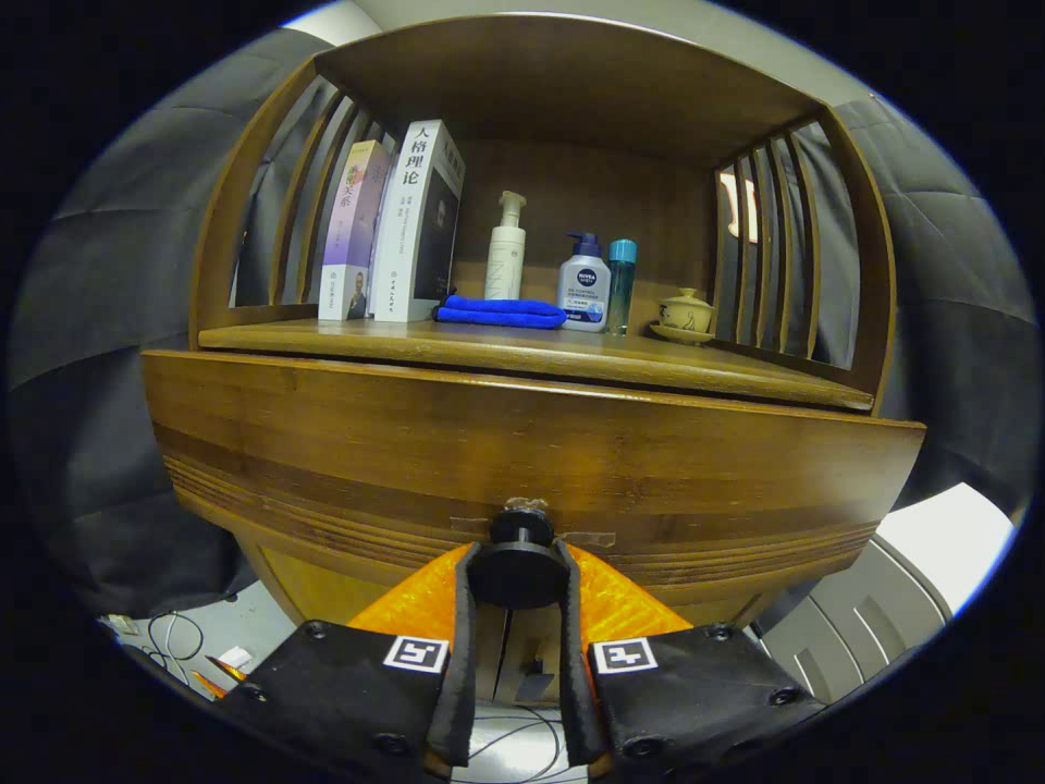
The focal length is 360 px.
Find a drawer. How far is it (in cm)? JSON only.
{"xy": [529, 458], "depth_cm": 14.1}
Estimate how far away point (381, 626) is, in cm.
7.2
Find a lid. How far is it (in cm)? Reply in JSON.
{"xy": [687, 299], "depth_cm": 42.0}
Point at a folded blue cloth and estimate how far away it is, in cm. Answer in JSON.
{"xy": [501, 313], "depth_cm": 35.9}
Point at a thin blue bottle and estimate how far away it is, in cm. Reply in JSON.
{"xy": [623, 285], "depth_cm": 42.1}
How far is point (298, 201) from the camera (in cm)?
25.3
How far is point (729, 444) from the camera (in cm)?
14.1
